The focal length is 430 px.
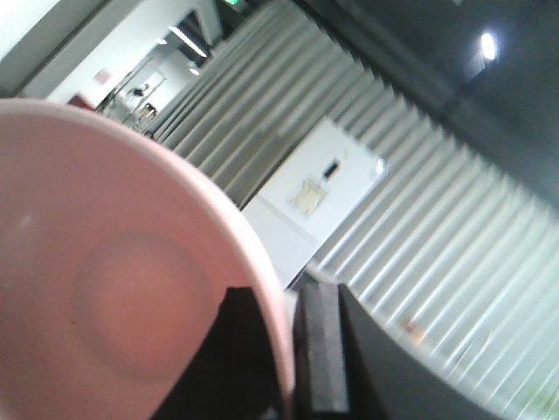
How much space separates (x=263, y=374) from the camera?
84 mm

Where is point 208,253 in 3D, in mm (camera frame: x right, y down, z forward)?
(-24, 18, 147)

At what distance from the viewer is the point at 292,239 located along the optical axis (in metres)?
2.946

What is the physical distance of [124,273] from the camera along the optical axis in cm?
16.2

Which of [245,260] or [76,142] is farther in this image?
[76,142]

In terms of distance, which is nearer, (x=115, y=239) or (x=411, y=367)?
(x=411, y=367)

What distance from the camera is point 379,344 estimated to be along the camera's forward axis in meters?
0.086

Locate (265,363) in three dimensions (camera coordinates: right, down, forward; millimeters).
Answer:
(-2, 33, 87)

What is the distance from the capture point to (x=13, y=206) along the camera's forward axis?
0.452 feet

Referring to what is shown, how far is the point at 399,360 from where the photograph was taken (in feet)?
0.268

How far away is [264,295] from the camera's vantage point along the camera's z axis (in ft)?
0.302

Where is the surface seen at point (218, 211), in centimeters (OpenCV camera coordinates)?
(-1.3, 0.3, 9.8)

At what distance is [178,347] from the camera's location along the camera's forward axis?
160 mm

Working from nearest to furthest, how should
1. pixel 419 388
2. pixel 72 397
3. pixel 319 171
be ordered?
pixel 419 388, pixel 72 397, pixel 319 171

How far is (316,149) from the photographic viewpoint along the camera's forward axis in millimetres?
3075

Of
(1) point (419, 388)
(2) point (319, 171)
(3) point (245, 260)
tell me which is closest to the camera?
(1) point (419, 388)

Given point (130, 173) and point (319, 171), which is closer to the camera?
point (130, 173)

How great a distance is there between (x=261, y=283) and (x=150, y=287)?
0.084m

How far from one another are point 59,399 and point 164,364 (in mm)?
36

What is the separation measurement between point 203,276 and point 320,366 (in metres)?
0.078

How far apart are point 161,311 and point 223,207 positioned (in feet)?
0.258

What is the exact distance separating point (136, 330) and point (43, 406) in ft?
0.122
